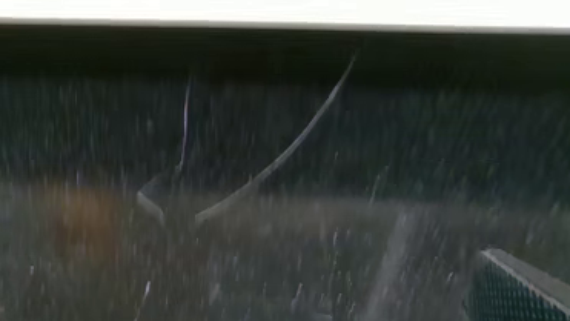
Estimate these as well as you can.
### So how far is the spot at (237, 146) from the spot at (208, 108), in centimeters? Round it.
4

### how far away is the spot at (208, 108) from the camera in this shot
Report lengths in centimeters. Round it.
35

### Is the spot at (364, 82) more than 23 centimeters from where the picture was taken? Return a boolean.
true

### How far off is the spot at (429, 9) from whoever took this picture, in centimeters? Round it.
27

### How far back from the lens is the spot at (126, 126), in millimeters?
336

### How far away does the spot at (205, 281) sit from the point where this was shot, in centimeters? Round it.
26

